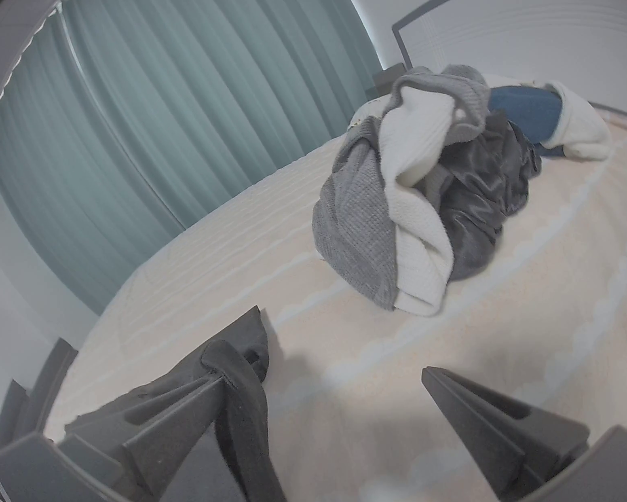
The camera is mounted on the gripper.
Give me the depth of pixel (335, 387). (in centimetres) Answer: 11.9 centimetres.
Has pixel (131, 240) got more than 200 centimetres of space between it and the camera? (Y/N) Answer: N.
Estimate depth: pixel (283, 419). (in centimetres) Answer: 11.4 centimetres.
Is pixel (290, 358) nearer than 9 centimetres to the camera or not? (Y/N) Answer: N.
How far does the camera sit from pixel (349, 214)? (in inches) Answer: 6.1 inches.
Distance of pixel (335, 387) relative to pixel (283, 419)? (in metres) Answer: 0.043 metres.
